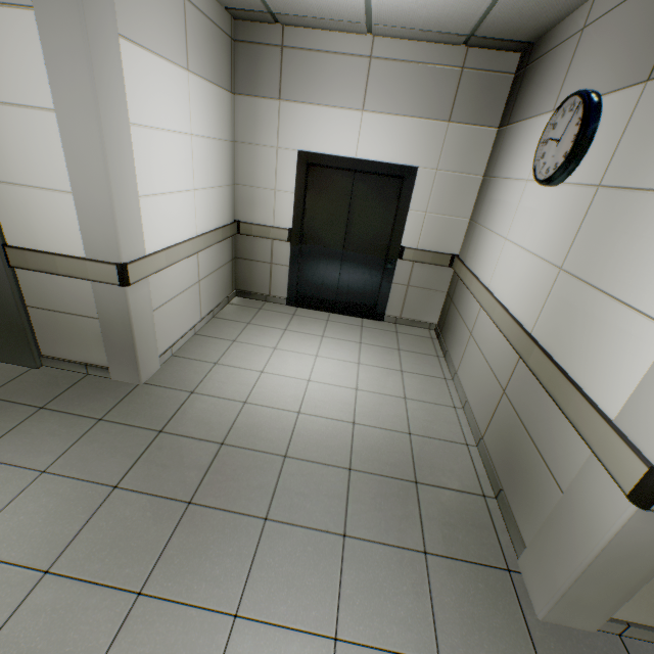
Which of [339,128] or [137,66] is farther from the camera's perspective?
[339,128]

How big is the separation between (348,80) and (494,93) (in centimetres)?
161

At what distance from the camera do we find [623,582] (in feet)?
5.06

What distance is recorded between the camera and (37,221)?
246cm

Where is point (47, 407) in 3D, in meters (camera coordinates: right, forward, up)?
(-2.26, 2.64, -0.65)

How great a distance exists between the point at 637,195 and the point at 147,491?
128 inches

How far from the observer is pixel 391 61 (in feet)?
11.8

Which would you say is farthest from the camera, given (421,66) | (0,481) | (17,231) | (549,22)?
(421,66)

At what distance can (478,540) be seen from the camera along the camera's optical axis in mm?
2109

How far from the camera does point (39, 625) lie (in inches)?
58.8

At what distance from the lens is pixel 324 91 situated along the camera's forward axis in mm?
3793

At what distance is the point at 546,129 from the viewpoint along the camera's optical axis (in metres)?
2.47

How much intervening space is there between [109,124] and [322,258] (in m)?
2.95

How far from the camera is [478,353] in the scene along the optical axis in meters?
3.18

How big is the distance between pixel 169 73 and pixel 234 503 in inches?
133

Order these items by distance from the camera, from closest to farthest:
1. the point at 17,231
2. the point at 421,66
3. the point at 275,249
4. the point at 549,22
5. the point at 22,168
the point at 22,168 < the point at 17,231 < the point at 549,22 < the point at 421,66 < the point at 275,249

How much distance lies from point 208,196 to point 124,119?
57.3 inches

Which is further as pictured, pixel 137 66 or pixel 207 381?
pixel 207 381

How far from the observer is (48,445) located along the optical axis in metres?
2.33

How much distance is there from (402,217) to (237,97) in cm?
247

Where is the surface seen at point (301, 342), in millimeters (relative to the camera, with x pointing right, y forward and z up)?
(-311, 4066, -197)

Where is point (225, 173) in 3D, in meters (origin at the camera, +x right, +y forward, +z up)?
(-1.25, 4.03, 1.90)

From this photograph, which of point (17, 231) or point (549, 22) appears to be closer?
point (17, 231)
